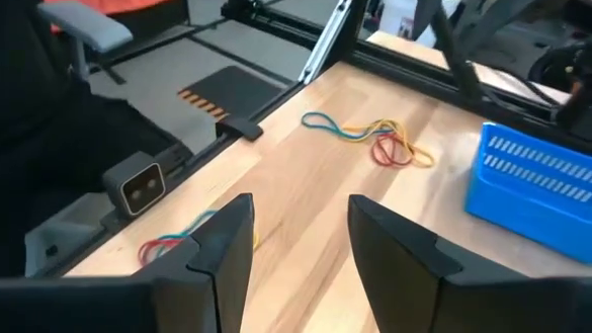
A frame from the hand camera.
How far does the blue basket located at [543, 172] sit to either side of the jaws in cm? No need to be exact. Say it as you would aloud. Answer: Right thirty-one centimetres
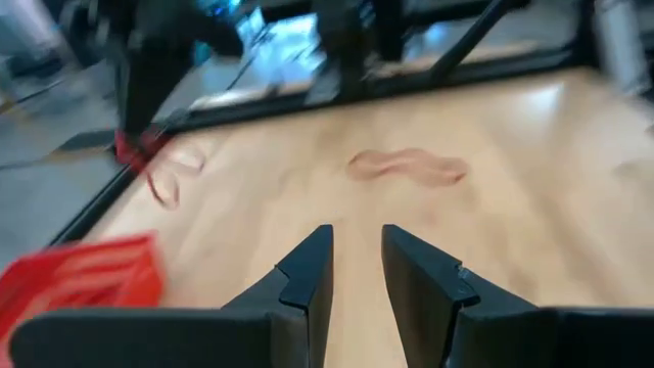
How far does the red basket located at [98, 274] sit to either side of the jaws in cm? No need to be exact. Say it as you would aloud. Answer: Left twenty-five centimetres
